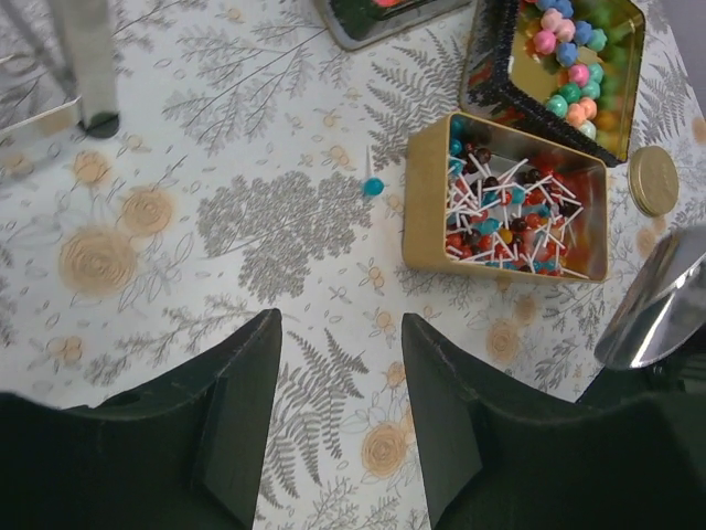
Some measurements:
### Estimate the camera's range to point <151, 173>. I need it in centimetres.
26.7 centimetres.

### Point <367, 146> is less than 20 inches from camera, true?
Yes.

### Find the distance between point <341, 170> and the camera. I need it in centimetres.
32.7 centimetres.

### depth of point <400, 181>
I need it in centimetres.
35.1 centimetres.

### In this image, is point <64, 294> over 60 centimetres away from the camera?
No.

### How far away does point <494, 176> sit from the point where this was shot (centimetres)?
39.3 centimetres.

